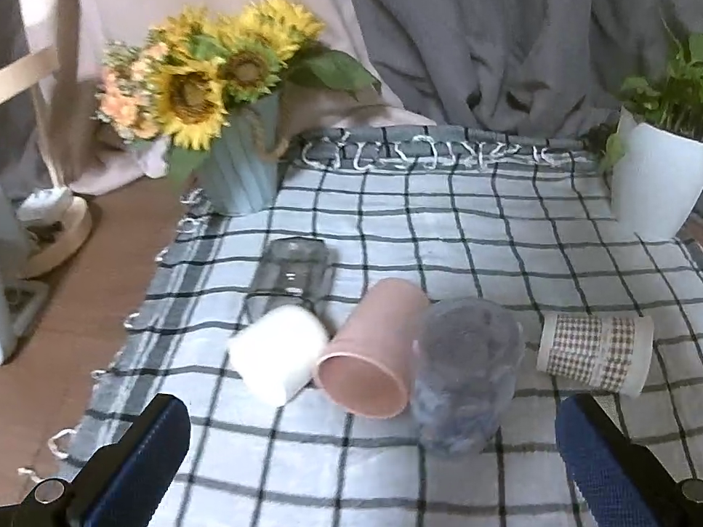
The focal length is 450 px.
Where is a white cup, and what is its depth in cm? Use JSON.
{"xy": [280, 353], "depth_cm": 32.4}
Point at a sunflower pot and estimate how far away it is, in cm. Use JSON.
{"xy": [233, 163], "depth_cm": 50.5}
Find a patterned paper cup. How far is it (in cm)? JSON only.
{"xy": [596, 352], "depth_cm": 31.4}
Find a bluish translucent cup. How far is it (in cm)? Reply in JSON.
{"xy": [465, 375], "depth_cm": 24.1}
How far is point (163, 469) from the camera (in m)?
0.088
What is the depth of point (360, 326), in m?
0.330
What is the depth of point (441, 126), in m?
0.633
